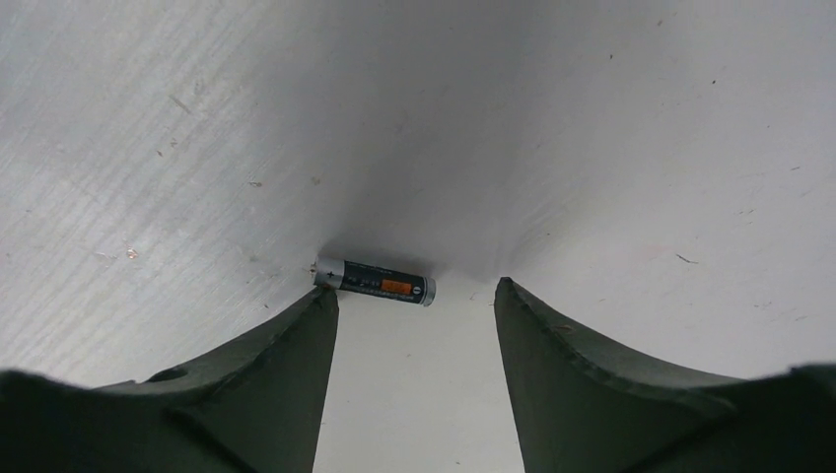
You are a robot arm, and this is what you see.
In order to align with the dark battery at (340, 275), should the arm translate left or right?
left
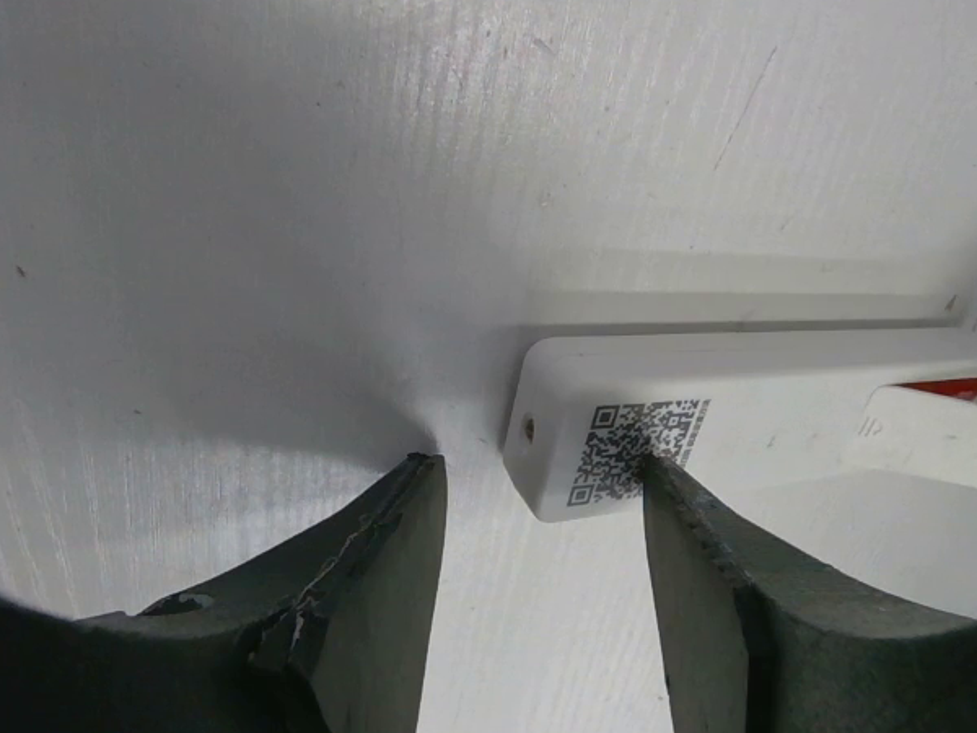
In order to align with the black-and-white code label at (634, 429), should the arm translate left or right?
right
